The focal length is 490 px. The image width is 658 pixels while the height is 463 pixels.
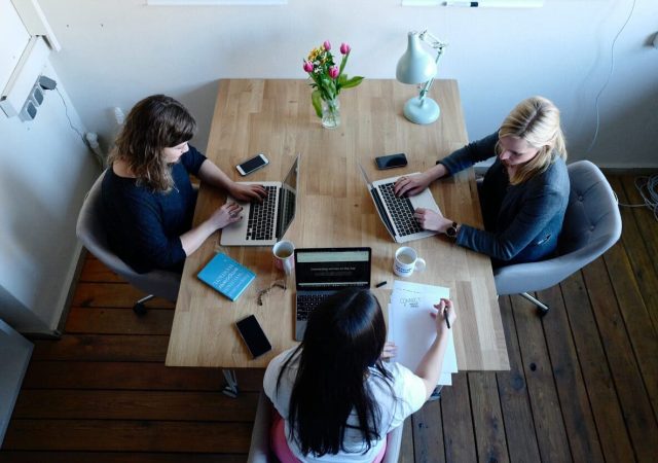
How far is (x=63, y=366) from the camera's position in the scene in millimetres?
2330

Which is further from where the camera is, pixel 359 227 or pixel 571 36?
pixel 571 36

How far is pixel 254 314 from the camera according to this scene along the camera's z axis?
158 cm

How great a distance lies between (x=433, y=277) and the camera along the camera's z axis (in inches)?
65.1

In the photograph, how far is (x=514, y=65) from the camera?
7.72 feet

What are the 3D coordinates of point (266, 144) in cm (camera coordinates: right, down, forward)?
(-26, -36, 203)

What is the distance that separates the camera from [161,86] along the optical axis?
8.09ft

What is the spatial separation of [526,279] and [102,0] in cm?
207

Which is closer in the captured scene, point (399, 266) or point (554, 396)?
point (399, 266)

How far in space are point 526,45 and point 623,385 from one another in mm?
1630

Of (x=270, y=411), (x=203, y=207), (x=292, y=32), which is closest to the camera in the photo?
(x=270, y=411)

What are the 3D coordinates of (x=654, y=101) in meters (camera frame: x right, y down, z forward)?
(1.68, -0.67, 2.51)

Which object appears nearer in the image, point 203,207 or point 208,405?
point 203,207

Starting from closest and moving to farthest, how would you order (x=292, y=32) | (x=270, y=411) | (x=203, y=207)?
(x=270, y=411)
(x=203, y=207)
(x=292, y=32)

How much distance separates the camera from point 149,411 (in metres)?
2.20

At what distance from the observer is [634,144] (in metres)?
2.76

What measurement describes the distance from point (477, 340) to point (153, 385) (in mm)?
1531

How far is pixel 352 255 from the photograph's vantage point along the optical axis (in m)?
1.53

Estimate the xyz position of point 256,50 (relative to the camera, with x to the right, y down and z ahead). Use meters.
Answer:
(-0.34, -0.85, 2.28)

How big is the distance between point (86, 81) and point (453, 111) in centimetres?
180

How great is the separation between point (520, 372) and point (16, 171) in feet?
8.02

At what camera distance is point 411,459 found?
6.79ft

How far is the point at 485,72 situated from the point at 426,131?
0.61 m
